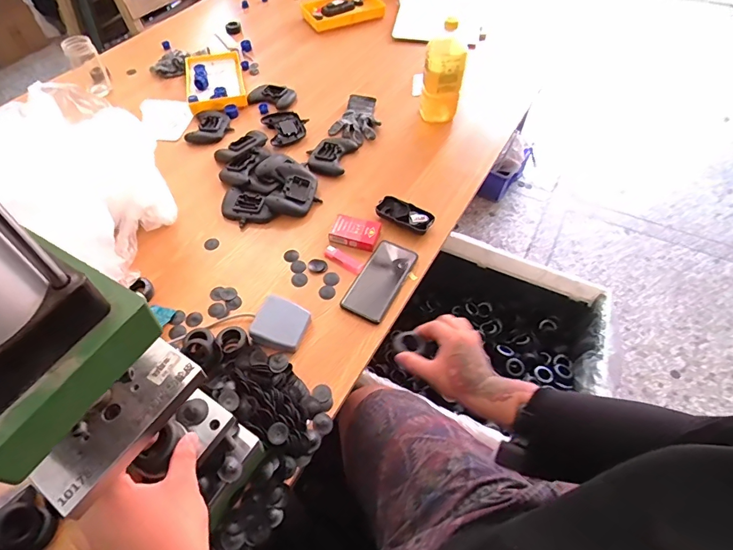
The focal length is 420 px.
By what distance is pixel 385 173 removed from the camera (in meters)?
1.137

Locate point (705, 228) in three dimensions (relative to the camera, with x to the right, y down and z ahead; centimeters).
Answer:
(129.0, -18.0, 175.6)

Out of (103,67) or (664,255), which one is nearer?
(103,67)

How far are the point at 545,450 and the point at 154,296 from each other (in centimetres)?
65.1

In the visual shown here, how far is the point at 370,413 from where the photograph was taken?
0.768 metres

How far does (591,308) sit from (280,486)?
0.958 meters

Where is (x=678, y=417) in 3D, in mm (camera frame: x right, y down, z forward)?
(332, 152, 488)

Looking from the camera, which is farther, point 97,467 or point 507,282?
point 507,282

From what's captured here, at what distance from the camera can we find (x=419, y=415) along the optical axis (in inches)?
29.44

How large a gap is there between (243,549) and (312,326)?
0.321m

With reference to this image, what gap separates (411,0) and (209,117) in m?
0.834

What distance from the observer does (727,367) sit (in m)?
1.442

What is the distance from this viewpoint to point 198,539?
350 mm

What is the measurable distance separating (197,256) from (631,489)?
2.351 ft

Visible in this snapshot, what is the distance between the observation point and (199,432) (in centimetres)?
44.6

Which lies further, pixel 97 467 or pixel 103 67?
pixel 103 67

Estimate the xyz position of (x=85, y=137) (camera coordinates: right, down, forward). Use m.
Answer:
(-0.490, -0.239, 0.695)

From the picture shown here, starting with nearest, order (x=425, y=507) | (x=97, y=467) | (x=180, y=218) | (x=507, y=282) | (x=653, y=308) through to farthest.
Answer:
1. (x=97, y=467)
2. (x=425, y=507)
3. (x=180, y=218)
4. (x=507, y=282)
5. (x=653, y=308)

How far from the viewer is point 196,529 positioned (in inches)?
13.96

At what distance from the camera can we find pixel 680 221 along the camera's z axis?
5.810 ft

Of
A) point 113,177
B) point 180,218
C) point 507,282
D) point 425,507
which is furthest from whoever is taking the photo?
point 507,282

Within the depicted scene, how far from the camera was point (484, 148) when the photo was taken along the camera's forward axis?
0.943 metres

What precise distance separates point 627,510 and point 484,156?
2.493 ft
